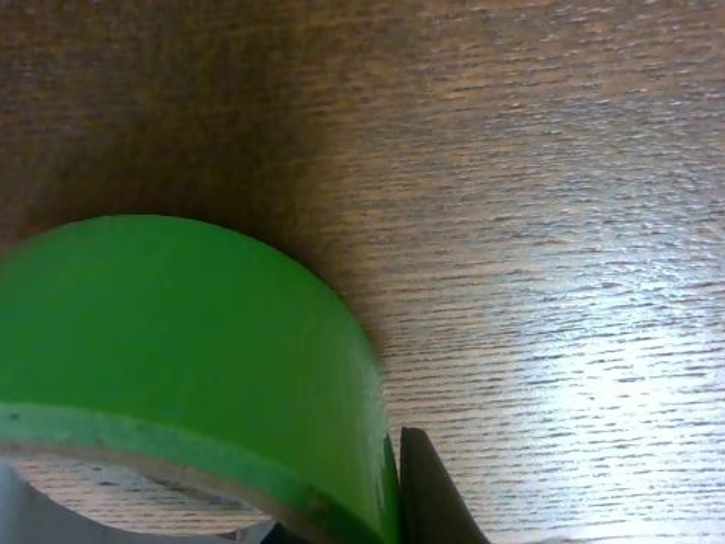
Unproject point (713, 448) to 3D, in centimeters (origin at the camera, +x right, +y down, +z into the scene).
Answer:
(8.1, 4.1, 11.0)

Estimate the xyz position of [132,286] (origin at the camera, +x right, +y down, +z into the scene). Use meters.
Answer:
(-0.033, 0.002, 0.071)

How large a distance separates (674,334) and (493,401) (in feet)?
0.129

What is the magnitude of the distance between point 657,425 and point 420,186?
0.256ft

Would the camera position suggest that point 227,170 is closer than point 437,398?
Yes

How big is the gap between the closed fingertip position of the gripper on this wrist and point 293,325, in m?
0.034

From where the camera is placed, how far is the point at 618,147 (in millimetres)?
81

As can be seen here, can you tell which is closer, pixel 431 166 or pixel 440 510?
pixel 440 510

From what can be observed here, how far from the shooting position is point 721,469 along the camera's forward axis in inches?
4.43

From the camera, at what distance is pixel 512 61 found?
0.251 feet

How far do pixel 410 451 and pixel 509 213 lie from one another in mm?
45

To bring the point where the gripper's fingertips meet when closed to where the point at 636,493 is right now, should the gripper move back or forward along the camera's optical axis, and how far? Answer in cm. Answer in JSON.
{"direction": "forward", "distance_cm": 2.3}

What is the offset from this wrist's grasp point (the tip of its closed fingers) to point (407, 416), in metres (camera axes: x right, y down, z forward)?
(0.007, -0.002, 0.016)

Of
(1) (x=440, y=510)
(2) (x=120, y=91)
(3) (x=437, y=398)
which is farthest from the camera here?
(3) (x=437, y=398)

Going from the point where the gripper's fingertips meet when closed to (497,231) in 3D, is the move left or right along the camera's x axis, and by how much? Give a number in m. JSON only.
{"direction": "right", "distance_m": 0.022}

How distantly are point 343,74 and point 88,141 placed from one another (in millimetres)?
46

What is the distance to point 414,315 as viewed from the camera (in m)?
0.098

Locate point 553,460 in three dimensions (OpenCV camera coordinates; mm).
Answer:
(45, 44, 114)

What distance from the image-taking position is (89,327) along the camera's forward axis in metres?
0.063

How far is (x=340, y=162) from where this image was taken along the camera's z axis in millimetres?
85

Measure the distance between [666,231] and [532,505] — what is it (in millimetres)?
75

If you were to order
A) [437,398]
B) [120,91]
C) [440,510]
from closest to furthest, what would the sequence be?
[440,510] < [120,91] < [437,398]

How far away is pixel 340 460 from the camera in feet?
0.210

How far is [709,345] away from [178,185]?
109 millimetres

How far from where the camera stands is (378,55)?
0.254 feet

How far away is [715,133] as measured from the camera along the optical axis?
7.9 cm

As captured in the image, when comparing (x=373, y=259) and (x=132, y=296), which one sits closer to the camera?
(x=132, y=296)
